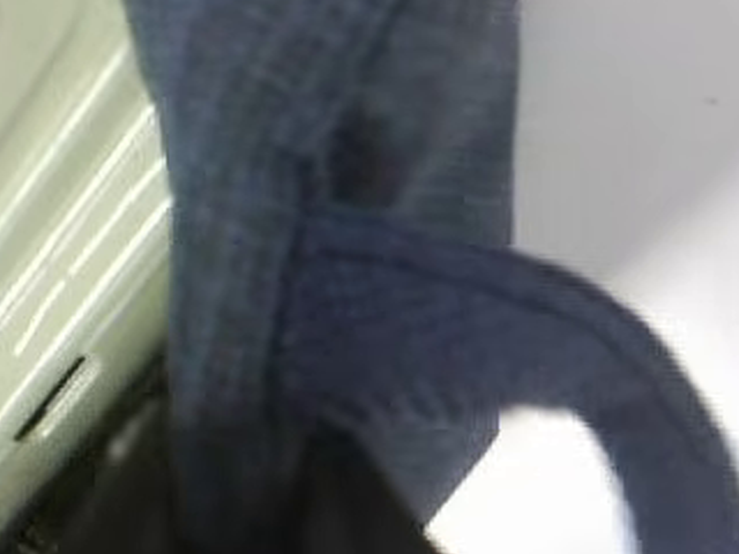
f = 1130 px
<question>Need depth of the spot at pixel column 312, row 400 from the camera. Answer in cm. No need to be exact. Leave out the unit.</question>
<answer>11</answer>
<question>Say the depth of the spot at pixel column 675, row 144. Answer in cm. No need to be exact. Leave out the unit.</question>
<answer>23</answer>
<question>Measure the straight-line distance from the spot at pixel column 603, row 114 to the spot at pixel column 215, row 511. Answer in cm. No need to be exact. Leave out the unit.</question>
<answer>16</answer>
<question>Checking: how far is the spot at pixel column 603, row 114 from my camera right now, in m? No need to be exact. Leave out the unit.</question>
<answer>0.23</answer>
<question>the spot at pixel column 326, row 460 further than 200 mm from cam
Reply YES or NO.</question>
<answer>NO.</answer>
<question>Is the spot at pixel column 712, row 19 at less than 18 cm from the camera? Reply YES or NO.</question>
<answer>NO.</answer>
